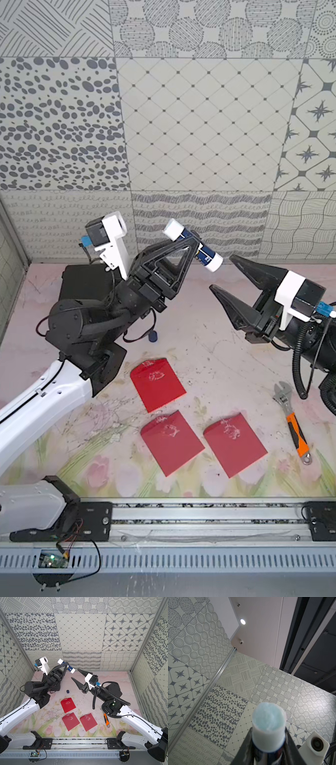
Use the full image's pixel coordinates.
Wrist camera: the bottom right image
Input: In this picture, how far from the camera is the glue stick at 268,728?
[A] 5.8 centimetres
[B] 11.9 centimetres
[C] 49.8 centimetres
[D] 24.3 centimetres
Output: A
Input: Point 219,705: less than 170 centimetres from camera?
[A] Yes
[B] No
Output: A
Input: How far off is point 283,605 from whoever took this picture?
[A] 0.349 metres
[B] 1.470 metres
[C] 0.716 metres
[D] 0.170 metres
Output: B
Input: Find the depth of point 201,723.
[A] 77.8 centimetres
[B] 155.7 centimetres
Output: A
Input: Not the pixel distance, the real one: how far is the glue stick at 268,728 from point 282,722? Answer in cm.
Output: 1.0 centimetres
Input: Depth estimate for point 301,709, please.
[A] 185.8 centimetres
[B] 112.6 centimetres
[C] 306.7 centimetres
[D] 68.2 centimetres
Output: D
